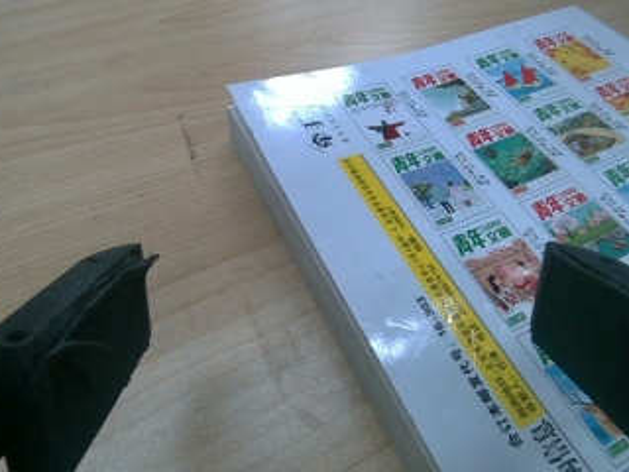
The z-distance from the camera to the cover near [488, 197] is 5.8in.
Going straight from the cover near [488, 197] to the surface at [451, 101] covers 1.9in.
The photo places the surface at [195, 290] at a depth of 5.6in.
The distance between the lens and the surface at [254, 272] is 5.8in.
